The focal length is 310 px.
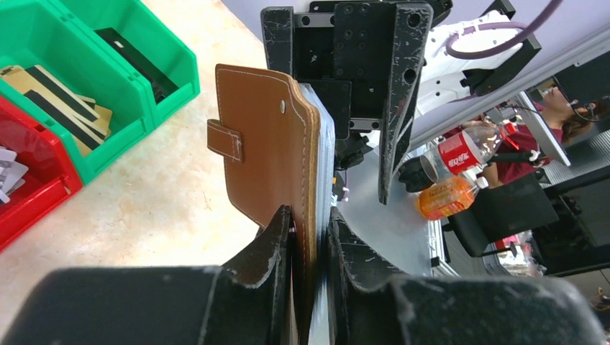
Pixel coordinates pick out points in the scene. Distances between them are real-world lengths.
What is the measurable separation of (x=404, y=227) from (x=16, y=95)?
2.690ft

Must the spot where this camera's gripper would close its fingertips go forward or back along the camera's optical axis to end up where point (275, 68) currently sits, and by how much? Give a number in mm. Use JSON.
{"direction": "forward", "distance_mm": 61}

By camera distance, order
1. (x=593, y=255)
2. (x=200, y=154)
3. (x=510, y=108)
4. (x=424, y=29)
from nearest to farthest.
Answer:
(x=424, y=29) < (x=200, y=154) < (x=510, y=108) < (x=593, y=255)

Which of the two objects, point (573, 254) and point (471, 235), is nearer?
point (471, 235)

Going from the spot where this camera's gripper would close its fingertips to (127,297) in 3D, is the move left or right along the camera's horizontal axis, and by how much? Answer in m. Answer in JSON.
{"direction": "left", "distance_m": 0.019}

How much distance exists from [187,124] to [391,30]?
39.2 centimetres

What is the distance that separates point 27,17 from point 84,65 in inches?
2.51

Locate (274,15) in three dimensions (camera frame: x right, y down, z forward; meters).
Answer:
(-0.023, -0.102, 0.200)

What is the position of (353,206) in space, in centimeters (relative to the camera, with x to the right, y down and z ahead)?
(10.2, 8.1, 73.4)

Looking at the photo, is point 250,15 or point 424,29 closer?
point 424,29

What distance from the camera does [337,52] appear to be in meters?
0.216

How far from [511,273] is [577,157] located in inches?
77.67

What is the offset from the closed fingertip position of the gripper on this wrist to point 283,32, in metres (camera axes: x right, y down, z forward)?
(-0.018, -0.111, 0.053)

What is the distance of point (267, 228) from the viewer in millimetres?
108

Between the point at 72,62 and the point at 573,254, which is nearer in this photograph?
the point at 72,62

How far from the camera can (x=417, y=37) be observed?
19.0cm

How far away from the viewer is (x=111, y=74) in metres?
0.371

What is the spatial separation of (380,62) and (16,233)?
343 millimetres

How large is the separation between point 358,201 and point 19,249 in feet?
2.008

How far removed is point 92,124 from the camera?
380mm

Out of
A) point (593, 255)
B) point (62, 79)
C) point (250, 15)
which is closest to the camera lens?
point (62, 79)

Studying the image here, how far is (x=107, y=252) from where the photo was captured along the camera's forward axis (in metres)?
0.346

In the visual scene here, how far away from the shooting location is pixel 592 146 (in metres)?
4.015

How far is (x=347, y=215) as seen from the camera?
702 millimetres

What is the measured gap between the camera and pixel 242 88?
0.174 m

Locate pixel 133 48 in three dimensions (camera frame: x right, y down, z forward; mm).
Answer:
(-271, -190, 472)

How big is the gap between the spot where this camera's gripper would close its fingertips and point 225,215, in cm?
35.7
